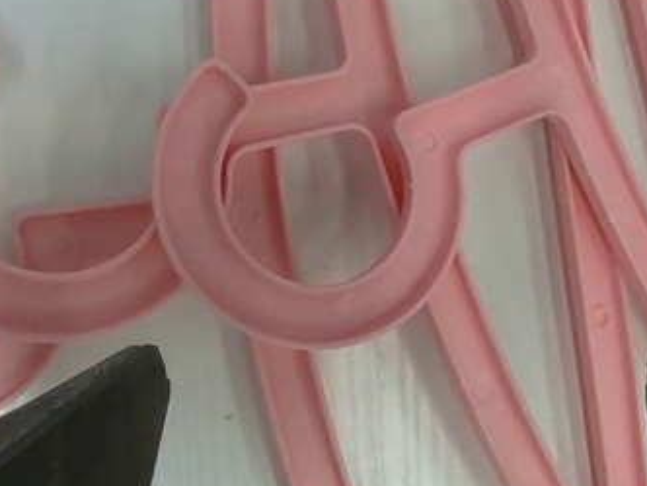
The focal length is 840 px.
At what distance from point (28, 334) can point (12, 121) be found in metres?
0.054

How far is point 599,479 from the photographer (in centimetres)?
24.8

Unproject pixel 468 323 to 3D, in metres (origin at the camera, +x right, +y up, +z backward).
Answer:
(0.042, -0.023, -0.239)

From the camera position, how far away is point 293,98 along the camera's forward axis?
0.733 ft

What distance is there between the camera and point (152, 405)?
14.8 centimetres

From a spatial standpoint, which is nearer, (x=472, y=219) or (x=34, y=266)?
(x=34, y=266)

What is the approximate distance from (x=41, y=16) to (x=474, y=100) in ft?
0.369

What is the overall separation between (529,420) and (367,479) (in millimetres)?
51

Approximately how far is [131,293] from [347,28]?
91mm

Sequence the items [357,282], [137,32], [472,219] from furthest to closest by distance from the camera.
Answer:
[472,219] → [137,32] → [357,282]

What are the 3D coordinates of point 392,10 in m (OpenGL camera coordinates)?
(0.020, 0.066, -0.241)

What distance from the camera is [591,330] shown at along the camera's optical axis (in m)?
0.246

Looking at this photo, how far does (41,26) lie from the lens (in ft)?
0.716

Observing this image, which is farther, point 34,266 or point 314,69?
point 314,69

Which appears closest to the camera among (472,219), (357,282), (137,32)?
(357,282)

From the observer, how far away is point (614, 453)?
0.246 m

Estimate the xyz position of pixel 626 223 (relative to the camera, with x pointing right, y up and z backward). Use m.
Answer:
(0.092, 0.006, -0.246)

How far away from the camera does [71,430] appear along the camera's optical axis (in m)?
0.111

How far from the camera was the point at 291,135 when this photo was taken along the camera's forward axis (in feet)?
0.723

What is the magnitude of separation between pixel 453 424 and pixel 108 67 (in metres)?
0.135

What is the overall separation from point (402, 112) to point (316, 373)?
7.3 cm

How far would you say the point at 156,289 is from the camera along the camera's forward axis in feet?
0.673

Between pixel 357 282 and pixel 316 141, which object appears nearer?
pixel 357 282
